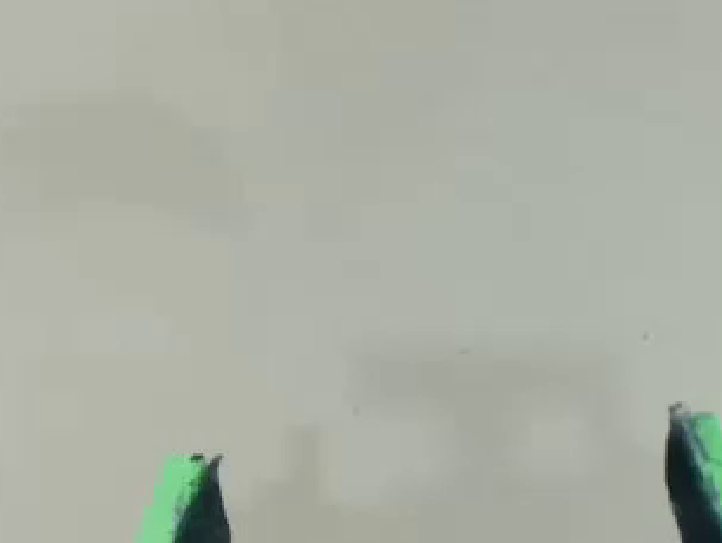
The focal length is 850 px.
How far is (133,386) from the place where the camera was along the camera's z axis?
24.7cm

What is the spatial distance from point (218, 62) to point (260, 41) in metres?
0.015

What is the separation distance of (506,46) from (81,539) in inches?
7.91

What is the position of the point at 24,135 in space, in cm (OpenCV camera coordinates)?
(-10.6, -4.1, 25.2)

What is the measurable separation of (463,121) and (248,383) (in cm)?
10.2

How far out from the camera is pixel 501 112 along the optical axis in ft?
0.844

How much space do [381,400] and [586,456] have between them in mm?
65

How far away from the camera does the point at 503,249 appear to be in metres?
0.253

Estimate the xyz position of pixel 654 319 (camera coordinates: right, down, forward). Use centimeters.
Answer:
(9.0, 1.6, 25.3)

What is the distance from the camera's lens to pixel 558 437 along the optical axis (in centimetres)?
24.9

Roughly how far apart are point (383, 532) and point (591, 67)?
0.158 meters

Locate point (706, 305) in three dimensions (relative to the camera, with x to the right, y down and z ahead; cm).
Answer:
(10.8, 1.2, 25.3)

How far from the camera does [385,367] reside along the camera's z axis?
0.818 ft

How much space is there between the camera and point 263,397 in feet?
0.812

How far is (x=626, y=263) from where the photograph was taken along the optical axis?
25.4cm

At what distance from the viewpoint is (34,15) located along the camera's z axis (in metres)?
0.256

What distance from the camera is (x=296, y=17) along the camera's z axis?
25.8 centimetres

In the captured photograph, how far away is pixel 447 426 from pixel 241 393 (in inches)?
2.39
